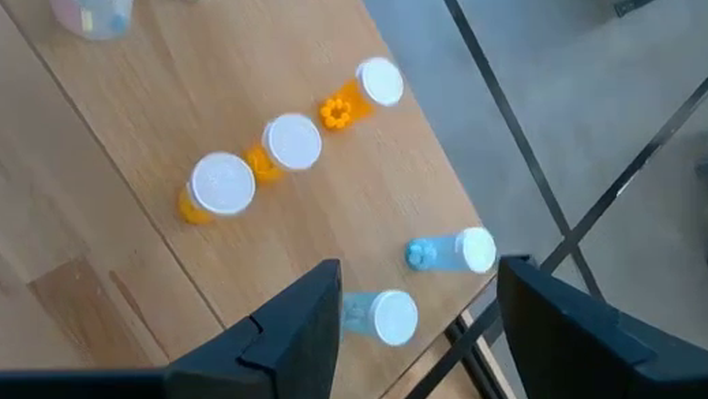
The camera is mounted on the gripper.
> depth from camera for the white cap at pixel <223, 179>
Answer in cm.
19 centimeters
